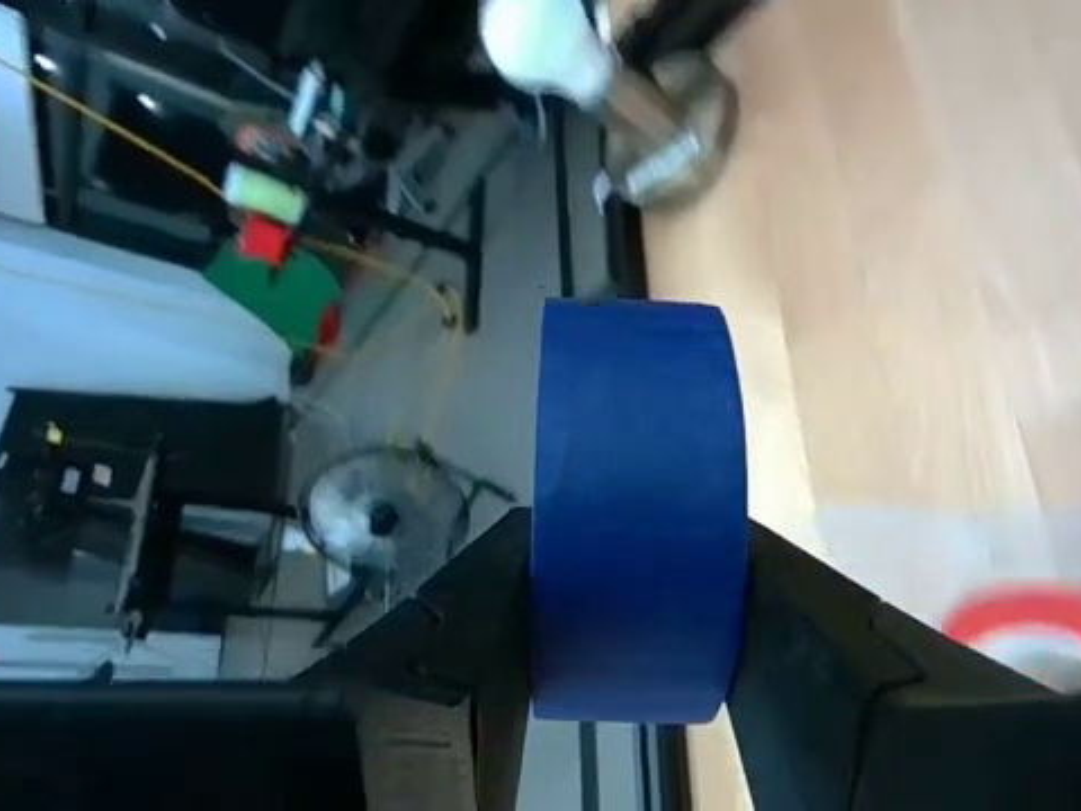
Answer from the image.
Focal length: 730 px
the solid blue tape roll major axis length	56 mm.
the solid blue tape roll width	24 mm.
